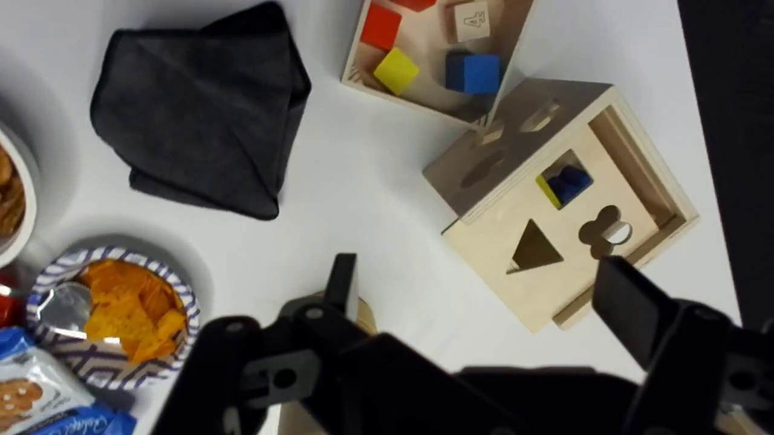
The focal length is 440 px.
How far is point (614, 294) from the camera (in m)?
0.15
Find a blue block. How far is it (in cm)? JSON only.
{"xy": [471, 68], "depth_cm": 37.0}
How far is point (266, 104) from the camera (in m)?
0.37
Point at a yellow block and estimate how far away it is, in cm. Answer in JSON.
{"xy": [396, 71], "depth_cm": 38.9}
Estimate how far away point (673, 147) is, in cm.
48.6
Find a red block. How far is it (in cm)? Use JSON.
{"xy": [383, 19], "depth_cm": 37.1}
